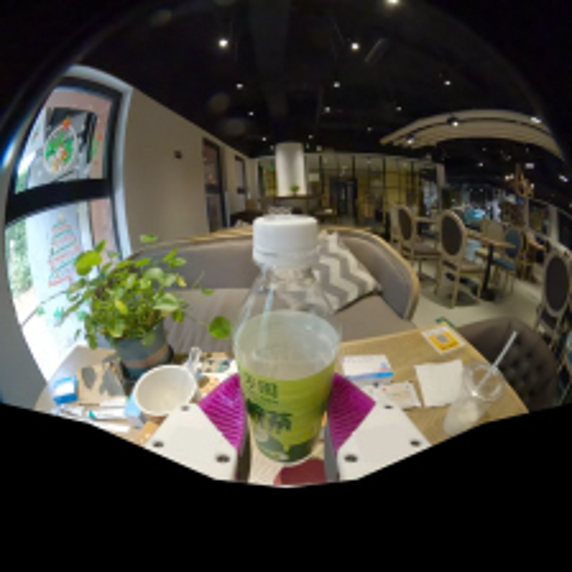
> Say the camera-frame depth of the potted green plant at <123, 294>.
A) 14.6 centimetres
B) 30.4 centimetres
B)
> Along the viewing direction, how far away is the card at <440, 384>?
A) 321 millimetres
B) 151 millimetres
A)
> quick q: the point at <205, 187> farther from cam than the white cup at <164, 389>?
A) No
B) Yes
B)
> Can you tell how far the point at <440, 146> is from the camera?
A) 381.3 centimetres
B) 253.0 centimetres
A)
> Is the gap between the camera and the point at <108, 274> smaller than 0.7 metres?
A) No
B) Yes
B)
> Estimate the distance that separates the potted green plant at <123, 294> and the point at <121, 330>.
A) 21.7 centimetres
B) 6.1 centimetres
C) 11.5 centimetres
B)
